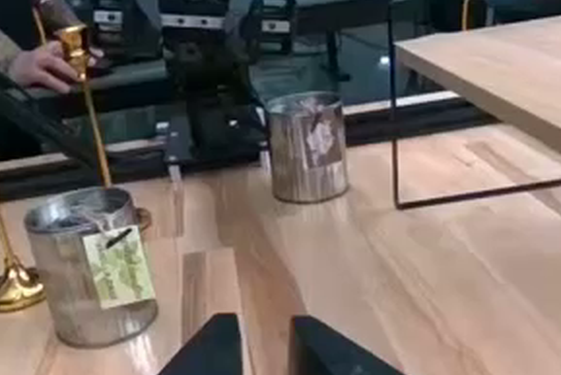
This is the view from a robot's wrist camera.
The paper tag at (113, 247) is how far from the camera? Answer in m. approximately 0.404m
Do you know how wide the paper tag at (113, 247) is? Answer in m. approximately 0.035m
